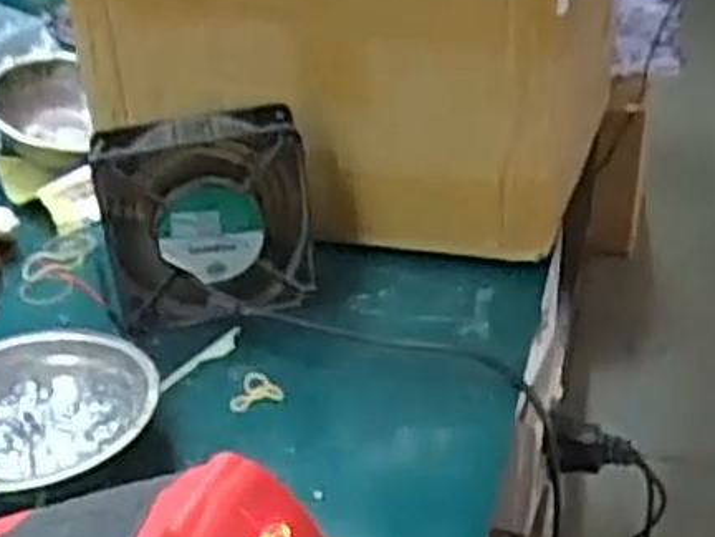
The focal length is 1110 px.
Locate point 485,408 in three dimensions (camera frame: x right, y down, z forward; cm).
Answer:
(7.2, 8.0, 62.8)

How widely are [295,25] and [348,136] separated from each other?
0.291 ft

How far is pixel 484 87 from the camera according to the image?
2.332 ft

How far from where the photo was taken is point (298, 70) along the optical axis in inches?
27.91

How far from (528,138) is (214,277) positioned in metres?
0.20

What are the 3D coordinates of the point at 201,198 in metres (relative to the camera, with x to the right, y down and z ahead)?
(-0.089, -0.039, 0.631)

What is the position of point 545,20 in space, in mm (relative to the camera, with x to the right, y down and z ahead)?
(112, -147, 678)

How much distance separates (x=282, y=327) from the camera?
0.65 m

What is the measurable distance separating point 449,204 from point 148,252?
185 mm

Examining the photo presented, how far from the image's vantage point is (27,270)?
73.4 centimetres

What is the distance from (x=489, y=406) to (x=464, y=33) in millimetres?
224

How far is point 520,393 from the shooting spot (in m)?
0.62

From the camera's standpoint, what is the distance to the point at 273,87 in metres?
0.73

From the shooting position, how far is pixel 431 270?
72.3 cm

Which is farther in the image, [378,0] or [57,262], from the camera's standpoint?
[57,262]

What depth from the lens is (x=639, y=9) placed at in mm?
1930

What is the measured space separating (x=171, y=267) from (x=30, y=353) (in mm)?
98

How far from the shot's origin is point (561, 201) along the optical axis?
2.274 ft

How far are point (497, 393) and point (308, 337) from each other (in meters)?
0.11
